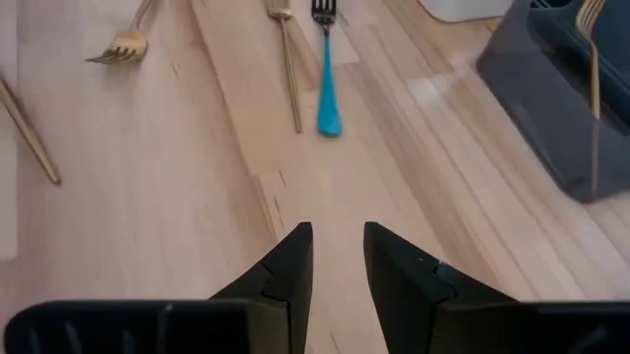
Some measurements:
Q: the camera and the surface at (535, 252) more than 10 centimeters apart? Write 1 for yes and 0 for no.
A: 1
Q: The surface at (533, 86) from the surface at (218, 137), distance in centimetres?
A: around 27.1 centimeters
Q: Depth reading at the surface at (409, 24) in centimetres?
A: around 35.1 centimeters
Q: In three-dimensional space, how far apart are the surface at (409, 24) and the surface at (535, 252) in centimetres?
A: around 26.0 centimeters
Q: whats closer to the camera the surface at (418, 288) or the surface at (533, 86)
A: the surface at (418, 288)
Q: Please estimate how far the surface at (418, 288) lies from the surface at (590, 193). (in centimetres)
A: around 28.0 centimeters
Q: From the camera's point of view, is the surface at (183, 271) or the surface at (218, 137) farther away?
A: the surface at (218, 137)
